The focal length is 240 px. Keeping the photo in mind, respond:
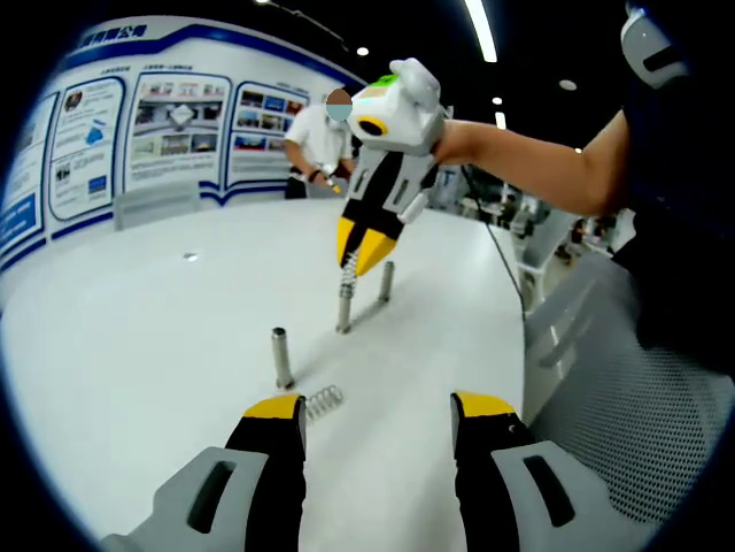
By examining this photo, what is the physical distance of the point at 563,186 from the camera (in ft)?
0.716

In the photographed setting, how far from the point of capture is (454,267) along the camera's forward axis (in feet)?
1.762

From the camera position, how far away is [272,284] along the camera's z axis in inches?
13.65

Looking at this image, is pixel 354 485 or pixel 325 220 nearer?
pixel 354 485

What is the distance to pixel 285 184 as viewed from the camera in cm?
235.4

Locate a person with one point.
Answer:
[316, 138]

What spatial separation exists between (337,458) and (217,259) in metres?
0.418

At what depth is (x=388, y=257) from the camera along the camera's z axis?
1.770 feet

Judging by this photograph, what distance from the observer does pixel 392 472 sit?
0.129 metres

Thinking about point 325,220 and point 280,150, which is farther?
point 280,150

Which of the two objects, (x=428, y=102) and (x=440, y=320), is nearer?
(x=428, y=102)

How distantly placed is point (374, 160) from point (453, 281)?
31.1 centimetres

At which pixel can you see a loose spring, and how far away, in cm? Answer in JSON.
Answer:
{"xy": [325, 399], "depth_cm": 18.2}

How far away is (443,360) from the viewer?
0.247 meters

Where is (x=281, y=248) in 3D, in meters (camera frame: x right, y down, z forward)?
(-0.197, -0.071, 0.495)

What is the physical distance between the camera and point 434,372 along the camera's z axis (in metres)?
0.230

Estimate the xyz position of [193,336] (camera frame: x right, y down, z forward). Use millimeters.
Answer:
(-199, 60, 210)

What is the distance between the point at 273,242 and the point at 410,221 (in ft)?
1.385

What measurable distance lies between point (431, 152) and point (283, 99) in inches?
102.58
